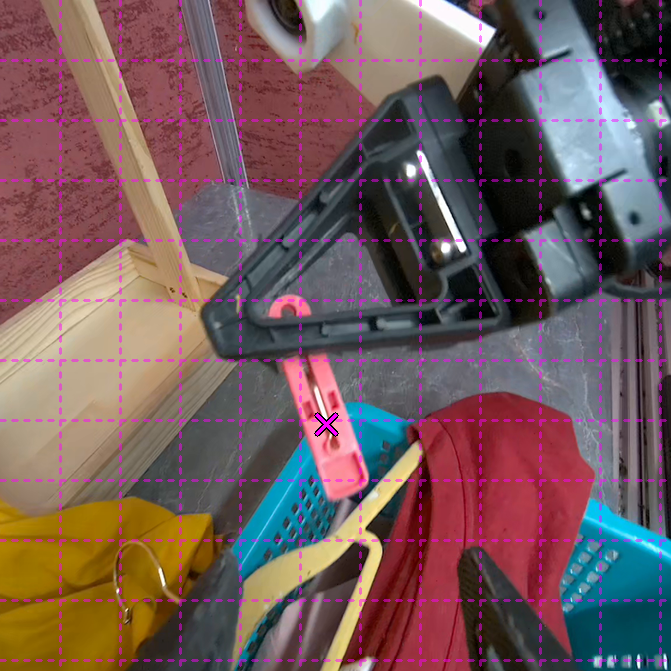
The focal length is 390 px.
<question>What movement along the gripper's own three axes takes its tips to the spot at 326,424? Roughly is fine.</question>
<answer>Left: 0in, up: 1in and forward: 1in</answer>
